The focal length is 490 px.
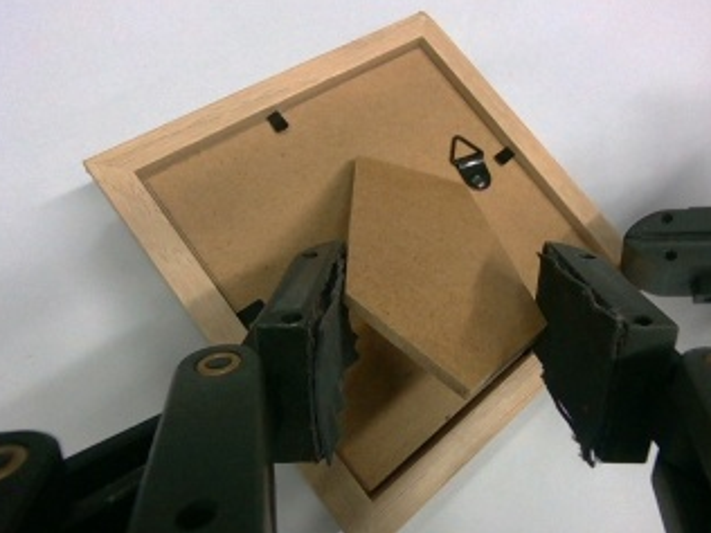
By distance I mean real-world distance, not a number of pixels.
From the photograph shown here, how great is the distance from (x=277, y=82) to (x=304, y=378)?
107 mm

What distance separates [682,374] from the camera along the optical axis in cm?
6.2

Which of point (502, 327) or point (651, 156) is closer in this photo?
point (502, 327)

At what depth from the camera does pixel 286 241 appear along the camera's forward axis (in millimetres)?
138

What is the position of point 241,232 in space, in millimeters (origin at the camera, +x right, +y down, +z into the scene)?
(-31, -9, 136)

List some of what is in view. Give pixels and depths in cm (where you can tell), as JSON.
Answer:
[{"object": "hinged stand", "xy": [433, 270], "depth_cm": 9.6}, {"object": "metal hanger", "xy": [469, 160]}]

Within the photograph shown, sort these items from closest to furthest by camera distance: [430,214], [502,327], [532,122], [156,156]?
[502,327] < [430,214] < [156,156] < [532,122]

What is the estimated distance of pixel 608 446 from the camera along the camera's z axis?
0.237ft

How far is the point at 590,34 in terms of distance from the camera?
8.86 inches

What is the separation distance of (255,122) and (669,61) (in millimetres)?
212

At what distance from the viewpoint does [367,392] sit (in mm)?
126

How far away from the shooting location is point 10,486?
53mm

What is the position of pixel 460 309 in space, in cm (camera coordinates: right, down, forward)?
(1.9, 0.8, 8.8)

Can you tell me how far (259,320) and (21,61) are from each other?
0.159 meters

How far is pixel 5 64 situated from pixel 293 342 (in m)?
0.166

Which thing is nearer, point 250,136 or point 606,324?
point 606,324

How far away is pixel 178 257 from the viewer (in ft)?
0.419

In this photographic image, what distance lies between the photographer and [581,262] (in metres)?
0.085
